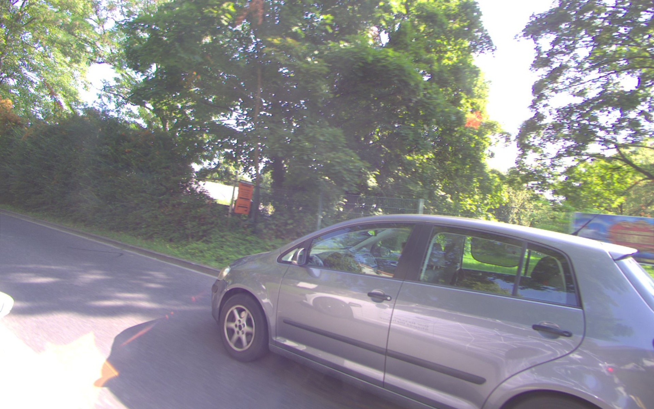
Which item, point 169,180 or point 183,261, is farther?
point 169,180

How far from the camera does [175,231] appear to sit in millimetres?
9411

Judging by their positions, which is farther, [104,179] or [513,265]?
[104,179]

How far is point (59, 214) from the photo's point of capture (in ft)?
39.4

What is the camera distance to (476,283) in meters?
2.50

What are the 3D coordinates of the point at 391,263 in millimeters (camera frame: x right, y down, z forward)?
(760, 575, 4043)

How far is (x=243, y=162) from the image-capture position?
12.6 m

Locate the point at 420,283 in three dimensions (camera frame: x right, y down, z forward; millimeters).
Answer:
(1055, 775, 3863)

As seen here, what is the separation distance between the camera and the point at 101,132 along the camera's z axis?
11448mm

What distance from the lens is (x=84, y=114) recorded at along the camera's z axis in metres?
11.3

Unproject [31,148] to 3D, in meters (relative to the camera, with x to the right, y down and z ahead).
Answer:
(-11.50, -2.43, 13.00)

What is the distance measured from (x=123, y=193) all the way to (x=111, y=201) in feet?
2.43

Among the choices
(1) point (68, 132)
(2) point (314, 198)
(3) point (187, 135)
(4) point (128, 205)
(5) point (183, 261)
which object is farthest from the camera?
(1) point (68, 132)

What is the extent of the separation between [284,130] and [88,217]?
7.61m

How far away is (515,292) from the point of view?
3.23 metres

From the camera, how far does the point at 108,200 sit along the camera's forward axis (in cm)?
1066

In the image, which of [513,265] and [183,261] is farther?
[183,261]

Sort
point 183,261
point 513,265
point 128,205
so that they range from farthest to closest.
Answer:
point 128,205 → point 183,261 → point 513,265

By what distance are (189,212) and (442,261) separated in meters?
8.22

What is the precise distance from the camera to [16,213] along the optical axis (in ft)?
43.6

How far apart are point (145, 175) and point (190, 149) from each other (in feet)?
5.54

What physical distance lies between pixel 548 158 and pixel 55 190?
2093 centimetres

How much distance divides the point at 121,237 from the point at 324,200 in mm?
6243
